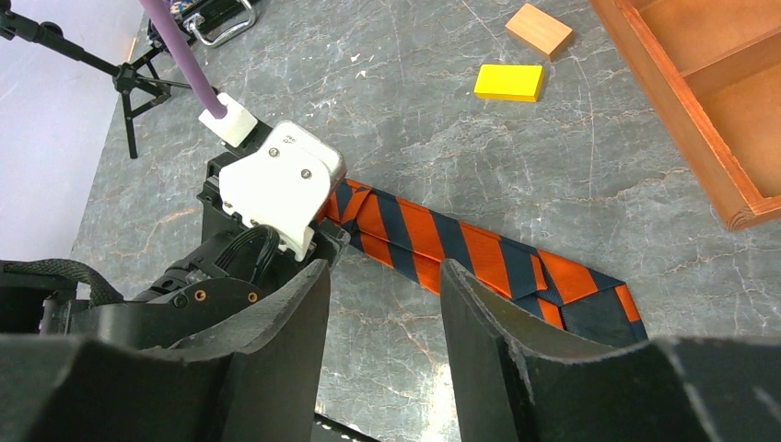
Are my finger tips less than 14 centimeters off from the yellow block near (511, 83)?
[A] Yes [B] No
B
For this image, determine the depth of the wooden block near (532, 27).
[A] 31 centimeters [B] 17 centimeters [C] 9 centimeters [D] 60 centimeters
A
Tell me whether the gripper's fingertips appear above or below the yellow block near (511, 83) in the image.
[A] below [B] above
A
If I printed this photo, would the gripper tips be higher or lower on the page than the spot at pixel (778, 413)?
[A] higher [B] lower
A
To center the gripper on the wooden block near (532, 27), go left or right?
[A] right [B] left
A
